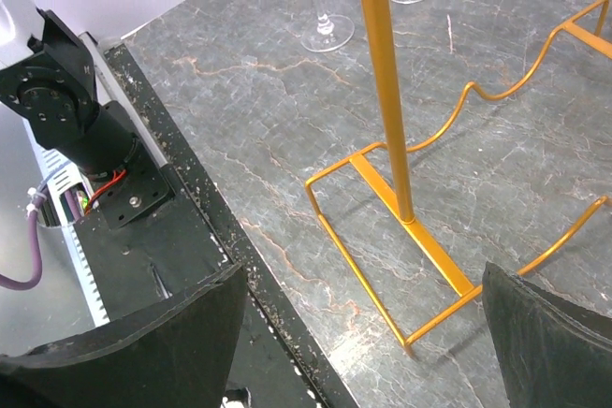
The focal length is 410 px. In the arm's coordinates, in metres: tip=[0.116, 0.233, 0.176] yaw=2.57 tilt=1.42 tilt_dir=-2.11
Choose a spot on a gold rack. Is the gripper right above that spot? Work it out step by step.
Gold rack: pixel (397, 154)
Spot straight below the gripper: (411, 365)
Error right in the image ≈ 0.010 m (as if seen from straight overhead; perspective puts the point's pixel left of the landing spot)
Error up in the image ≈ 0.086 m
Image right, in the arm's axes = (cos(yaw), sin(yaw)) = (cos(2.57), sin(2.57)) = (-0.841, 0.541)
Image up, in the arm's axes = (-sin(yaw), cos(yaw)) = (-0.541, -0.841)
Move = error right × image right + error up × image up = 0.010 × (-0.841, 0.541) + 0.086 × (-0.541, -0.841) = (-0.055, -0.067) m
Target = tip + move = (0.116, 0.233) + (-0.055, -0.067) = (0.061, 0.166) m
Length of the move = √((-0.055)² + (-0.067)²) = 0.087 m
Lined up (within 0.02 m)? 0.087 ≥ 0.02, so no
